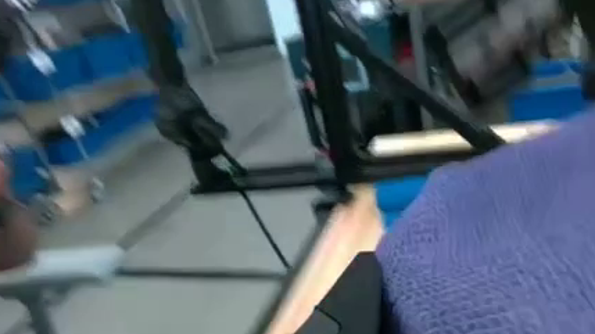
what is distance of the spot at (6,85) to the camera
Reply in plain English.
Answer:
The image puts the spot at (6,85) at a depth of 3.18m.
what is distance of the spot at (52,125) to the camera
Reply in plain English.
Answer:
The image puts the spot at (52,125) at a depth of 3.35m.
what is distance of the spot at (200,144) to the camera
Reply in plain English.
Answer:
The image puts the spot at (200,144) at a depth of 0.72m.
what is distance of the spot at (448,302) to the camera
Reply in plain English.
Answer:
The image puts the spot at (448,302) at a depth of 0.07m.
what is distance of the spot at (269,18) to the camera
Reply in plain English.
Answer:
The image puts the spot at (269,18) at a depth of 5.04m.
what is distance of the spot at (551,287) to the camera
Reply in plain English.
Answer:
The image puts the spot at (551,287) at a depth of 0.07m.
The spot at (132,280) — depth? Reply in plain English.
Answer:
The range from the camera to the spot at (132,280) is 2.23m.
